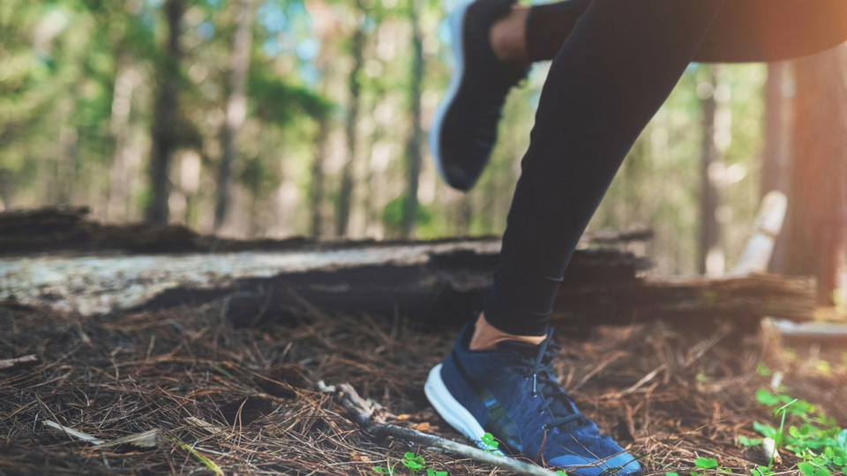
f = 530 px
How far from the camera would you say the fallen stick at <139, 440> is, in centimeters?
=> 56.2 cm.
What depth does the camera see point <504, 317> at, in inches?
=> 28.4 in.
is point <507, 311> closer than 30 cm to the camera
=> Nope.
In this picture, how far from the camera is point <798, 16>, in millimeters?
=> 781 mm.
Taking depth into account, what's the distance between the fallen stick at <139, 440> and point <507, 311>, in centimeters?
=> 45.5 cm.
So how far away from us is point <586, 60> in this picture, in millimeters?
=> 633 mm.
